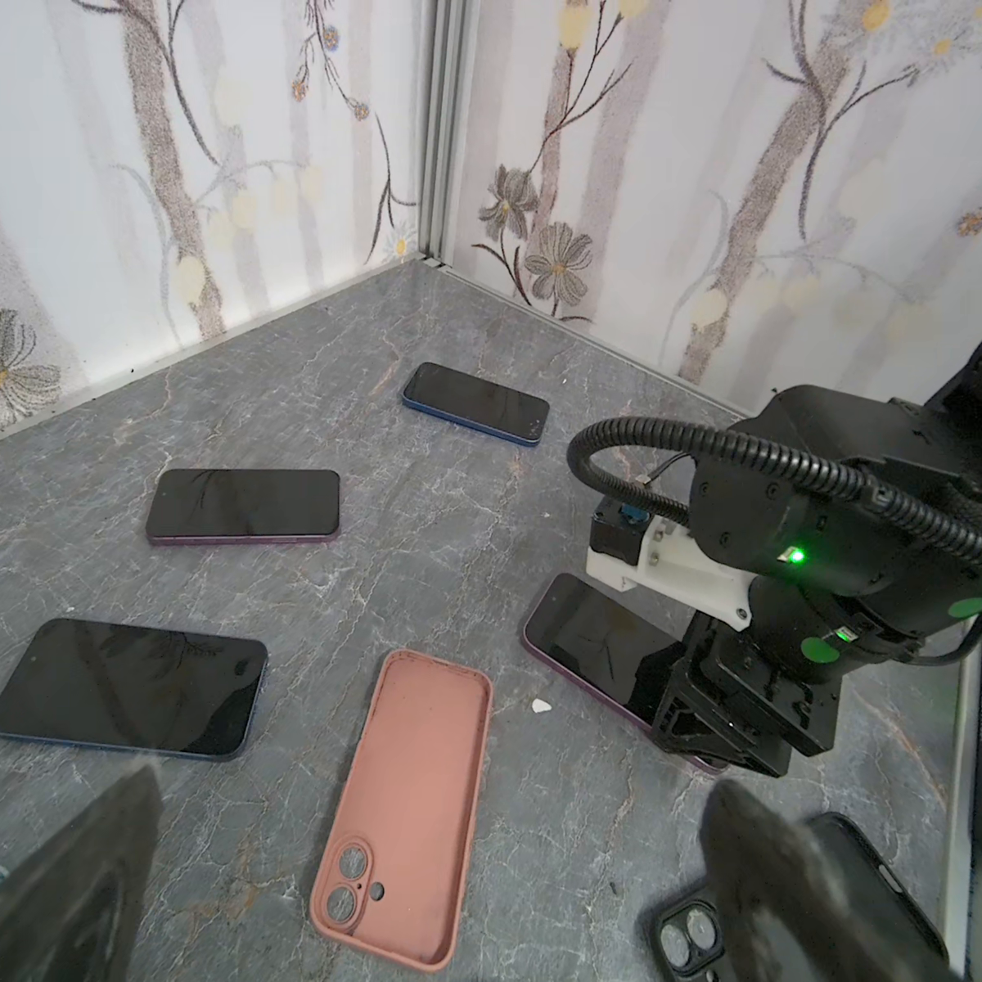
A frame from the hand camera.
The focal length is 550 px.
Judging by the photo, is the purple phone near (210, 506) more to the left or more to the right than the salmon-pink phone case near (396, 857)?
left

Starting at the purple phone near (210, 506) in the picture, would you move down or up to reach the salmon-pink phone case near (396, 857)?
down

